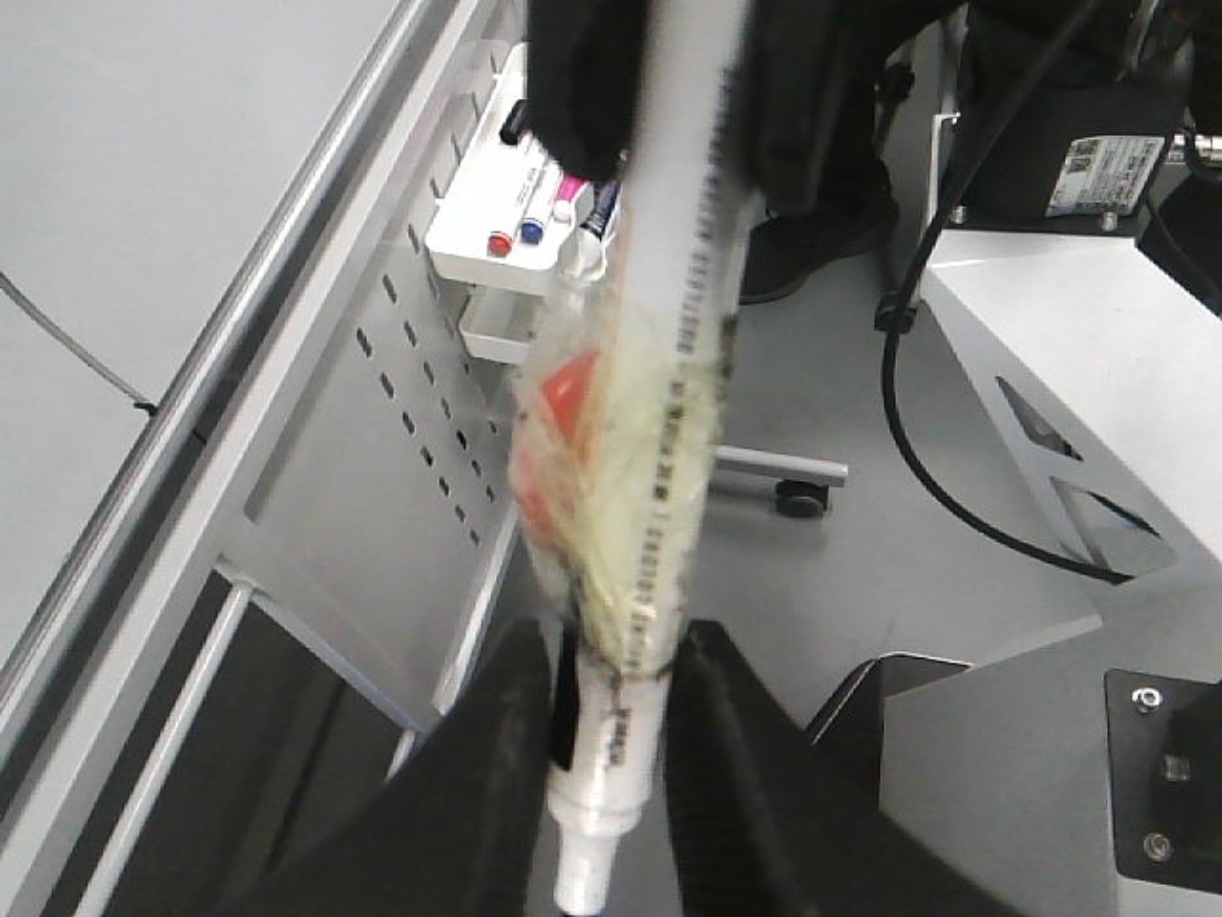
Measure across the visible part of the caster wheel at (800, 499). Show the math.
Physical span ≈ 6.7 cm
Endpoints: (776, 499), (829, 499)
Span in pixels = 829 − 776 = 53 px
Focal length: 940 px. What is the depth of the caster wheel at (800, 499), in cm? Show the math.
Depth = focal length × physical span / span in pixels = 940 × 6.7 / 53 = 118.8 cm
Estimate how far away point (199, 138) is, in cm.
36.8
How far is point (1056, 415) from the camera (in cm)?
45.3
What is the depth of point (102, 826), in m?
0.378
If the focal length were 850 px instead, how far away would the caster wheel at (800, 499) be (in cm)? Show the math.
Depth = focal length × physical span / span in pixels = 850 × 6.7 / 53 = 107.5 cm
